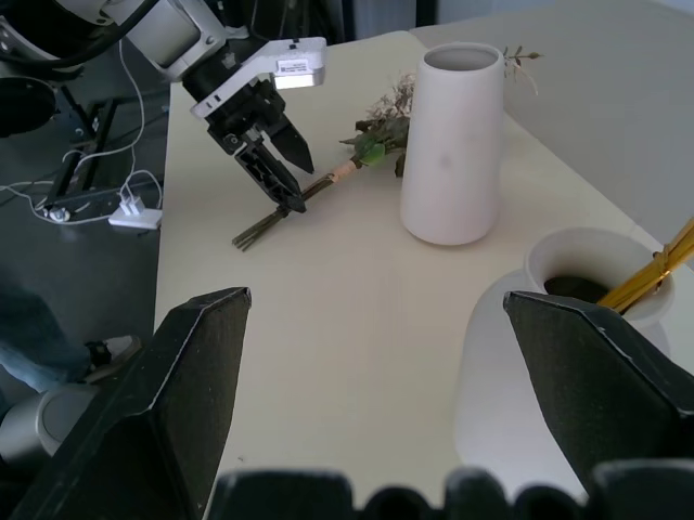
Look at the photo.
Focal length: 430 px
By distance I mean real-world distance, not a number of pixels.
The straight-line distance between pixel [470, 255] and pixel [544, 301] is 26.7 centimetres.
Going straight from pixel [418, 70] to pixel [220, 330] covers 25.5 centimetres.
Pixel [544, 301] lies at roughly 8.8 centimetres from the camera.
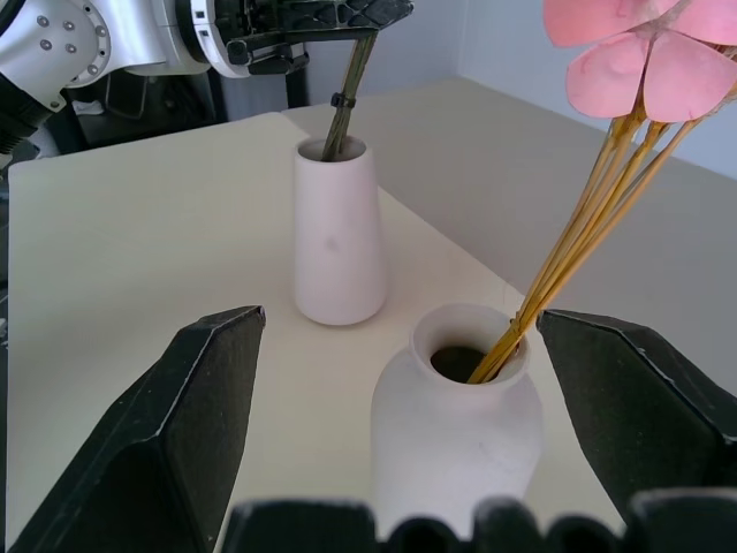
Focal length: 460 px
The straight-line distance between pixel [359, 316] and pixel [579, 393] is 28.4 centimetres.
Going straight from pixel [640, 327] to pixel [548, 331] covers 2.5 centimetres.
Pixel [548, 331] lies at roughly 10.1 centimetres from the camera.
